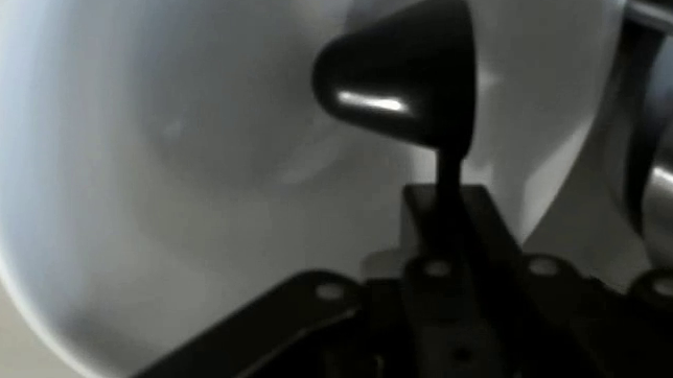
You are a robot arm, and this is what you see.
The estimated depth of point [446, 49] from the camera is 149 millimetres.
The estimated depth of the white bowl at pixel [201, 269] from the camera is 165 millimetres.
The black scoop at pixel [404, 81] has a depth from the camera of 148 millimetres.
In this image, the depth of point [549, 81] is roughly 186 millimetres.
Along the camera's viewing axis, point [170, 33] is 144 millimetres out.
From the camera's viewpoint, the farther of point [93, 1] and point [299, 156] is point [299, 156].
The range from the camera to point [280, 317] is 114 millimetres.
